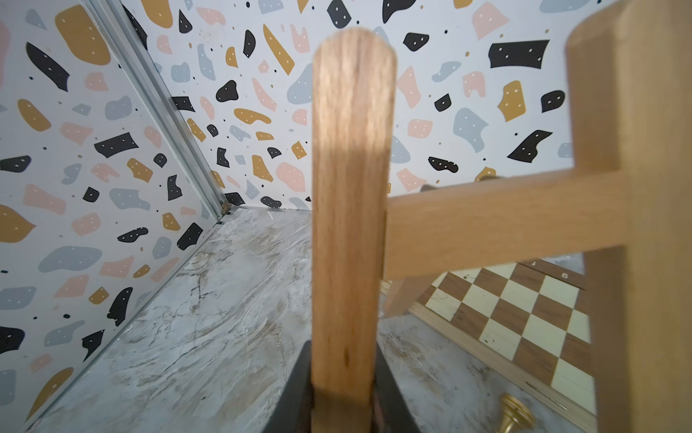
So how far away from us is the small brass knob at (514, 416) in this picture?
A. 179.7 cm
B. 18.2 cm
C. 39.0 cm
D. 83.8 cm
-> B.
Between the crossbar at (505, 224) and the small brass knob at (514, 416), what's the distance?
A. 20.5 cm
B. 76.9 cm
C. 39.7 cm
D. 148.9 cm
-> A.
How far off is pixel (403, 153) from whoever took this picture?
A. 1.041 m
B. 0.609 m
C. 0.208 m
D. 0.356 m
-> D.
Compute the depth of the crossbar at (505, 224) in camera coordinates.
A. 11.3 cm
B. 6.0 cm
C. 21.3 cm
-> B.
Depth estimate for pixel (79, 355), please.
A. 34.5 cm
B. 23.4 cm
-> A.
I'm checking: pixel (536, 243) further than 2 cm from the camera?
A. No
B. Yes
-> B.
